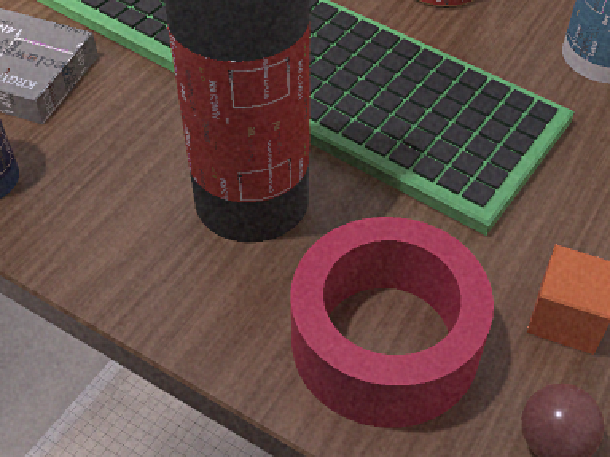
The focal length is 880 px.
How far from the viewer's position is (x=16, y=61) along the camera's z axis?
25.00 inches

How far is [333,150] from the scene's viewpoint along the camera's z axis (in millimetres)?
604

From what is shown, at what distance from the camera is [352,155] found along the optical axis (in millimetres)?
595

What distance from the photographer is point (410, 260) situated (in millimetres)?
514

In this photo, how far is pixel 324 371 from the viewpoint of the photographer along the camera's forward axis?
1.522ft

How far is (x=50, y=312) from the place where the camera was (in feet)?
1.79

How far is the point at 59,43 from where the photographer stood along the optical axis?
2.124 feet
